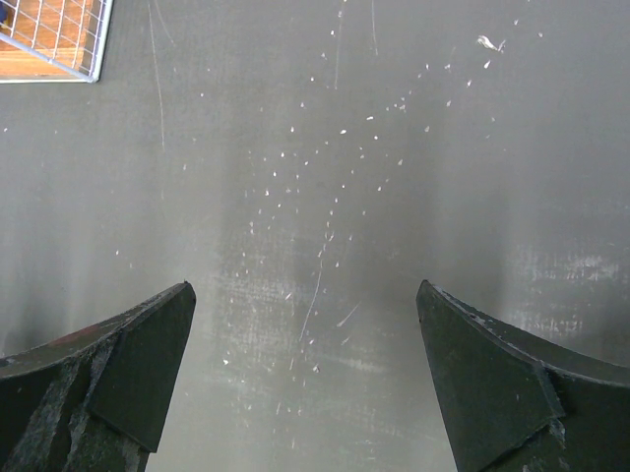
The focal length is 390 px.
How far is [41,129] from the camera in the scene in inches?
11.96

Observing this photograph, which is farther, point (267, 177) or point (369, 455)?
point (267, 177)

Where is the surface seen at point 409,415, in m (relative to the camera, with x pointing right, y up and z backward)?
(0.046, -0.086, -0.187)

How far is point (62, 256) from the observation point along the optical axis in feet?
0.94

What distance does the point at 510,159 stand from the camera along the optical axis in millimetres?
178

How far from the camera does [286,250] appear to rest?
21.7 centimetres

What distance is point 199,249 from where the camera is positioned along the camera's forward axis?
0.785 ft

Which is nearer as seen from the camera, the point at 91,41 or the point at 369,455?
the point at 369,455

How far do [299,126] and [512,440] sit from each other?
0.598 feet

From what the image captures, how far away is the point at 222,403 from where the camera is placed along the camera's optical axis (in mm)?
226

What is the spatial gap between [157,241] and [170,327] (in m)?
0.14

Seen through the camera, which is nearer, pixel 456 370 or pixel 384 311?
pixel 456 370

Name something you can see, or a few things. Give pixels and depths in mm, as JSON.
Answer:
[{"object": "shelf", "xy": [48, 39], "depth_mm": 289}]

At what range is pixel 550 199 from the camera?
171 millimetres

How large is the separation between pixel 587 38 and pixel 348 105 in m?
0.11

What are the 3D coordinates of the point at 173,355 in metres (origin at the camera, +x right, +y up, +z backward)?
(-0.047, -0.039, -0.128)

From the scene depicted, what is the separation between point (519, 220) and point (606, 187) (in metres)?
0.04

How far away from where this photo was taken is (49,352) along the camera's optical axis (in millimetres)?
82
